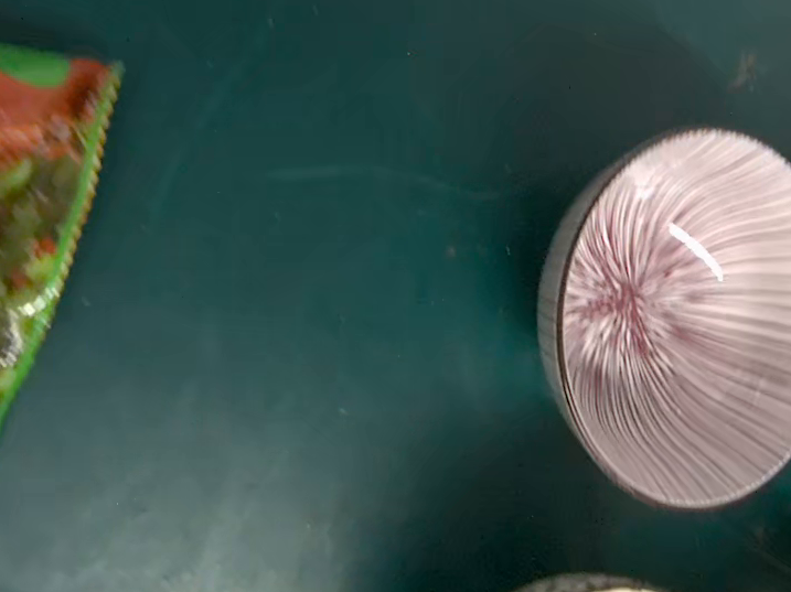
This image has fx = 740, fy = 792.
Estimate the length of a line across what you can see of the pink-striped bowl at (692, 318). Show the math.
Actual span ~ 11.2 cm
Opposite edges: (690, 129), (690, 509)
Apparent span = 509 - 129 = 380 px
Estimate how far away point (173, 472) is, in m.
0.216
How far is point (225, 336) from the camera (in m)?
0.221
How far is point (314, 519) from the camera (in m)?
0.234
